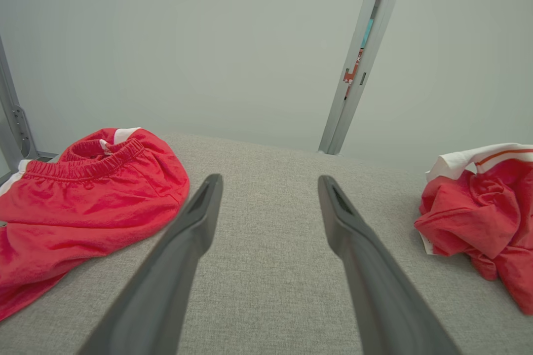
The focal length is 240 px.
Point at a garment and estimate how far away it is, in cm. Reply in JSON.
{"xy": [489, 221], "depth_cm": 22.3}
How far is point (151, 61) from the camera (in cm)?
66.8
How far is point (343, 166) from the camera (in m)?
0.432
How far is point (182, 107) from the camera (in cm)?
73.3
